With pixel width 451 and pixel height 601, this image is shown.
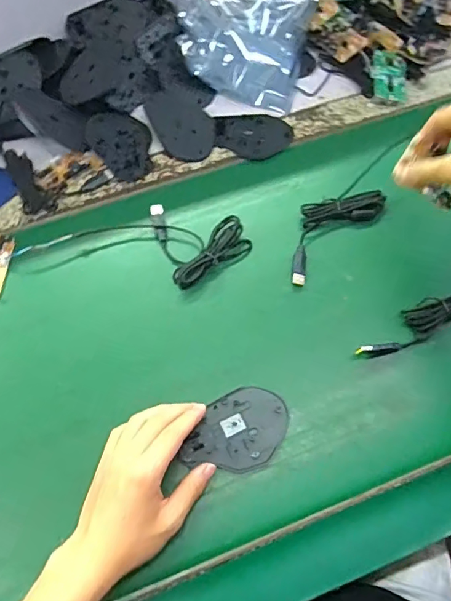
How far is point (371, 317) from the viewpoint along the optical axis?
52.5cm

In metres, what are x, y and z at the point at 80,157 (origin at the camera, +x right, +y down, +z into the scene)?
(-0.183, -0.180, 0.615)

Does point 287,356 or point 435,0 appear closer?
point 287,356

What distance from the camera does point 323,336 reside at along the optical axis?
51.8 cm

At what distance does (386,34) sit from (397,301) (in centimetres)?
41.4

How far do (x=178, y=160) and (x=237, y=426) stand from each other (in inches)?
13.56

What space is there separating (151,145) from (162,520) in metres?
0.449

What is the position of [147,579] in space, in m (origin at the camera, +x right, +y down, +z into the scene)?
(-0.067, 0.240, 0.420)

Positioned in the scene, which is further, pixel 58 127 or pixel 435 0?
pixel 435 0

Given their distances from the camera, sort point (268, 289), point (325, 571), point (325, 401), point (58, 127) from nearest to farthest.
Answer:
point (325, 571) < point (325, 401) < point (268, 289) < point (58, 127)

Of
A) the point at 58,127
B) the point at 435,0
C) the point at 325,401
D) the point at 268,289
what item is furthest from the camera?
the point at 435,0

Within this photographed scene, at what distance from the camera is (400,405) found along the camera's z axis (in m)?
0.487

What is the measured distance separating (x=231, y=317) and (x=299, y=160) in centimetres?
23.8

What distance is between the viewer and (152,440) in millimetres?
419

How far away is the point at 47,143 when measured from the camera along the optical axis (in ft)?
2.001

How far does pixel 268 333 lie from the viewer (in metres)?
0.525

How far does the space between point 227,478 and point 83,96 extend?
20.08 inches

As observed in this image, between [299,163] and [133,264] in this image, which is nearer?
[133,264]

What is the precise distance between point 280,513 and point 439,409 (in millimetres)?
189

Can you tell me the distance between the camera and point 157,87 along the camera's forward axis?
0.663m

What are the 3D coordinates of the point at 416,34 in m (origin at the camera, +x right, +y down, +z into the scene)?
(0.280, -0.391, 0.722)

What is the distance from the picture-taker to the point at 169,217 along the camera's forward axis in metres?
0.579

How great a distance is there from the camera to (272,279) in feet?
1.802
